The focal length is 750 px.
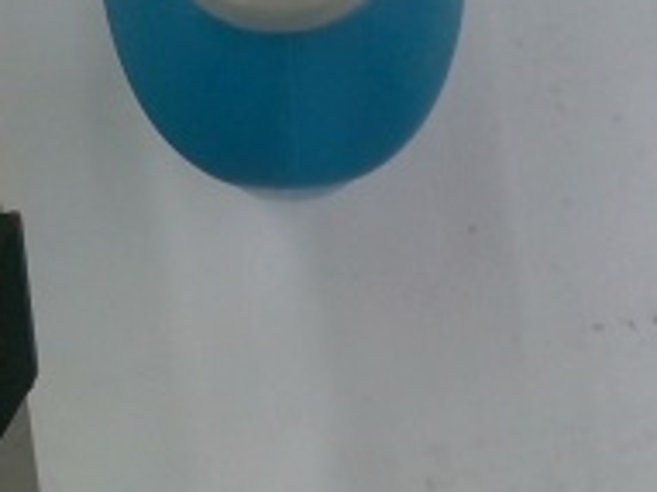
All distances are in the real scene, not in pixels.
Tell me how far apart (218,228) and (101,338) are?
0.190 ft

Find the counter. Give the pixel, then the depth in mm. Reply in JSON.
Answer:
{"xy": [524, 445], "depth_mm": 277}

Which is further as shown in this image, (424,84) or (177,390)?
(177,390)

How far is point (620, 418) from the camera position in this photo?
0.911 ft

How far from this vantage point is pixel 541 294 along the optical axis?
27.3 centimetres

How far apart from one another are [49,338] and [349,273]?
11.0cm

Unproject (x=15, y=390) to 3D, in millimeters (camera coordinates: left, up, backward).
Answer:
(38, -18, -90)

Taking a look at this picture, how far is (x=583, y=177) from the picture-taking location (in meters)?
0.27

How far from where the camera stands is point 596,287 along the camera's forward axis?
10.76 inches

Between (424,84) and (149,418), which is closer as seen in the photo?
(424,84)

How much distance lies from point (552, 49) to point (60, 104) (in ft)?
0.58

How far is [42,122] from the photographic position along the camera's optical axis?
260mm

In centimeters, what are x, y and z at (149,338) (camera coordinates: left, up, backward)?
(6.4, -3.3, -26.8)

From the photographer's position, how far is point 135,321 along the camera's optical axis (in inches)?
10.51

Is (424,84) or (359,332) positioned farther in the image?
(359,332)

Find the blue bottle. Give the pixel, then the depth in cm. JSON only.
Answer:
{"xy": [283, 15], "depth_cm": 7.7}

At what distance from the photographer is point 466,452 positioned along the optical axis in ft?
0.91

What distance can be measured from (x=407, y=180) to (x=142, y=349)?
0.11 m

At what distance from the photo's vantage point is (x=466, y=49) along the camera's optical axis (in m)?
0.26
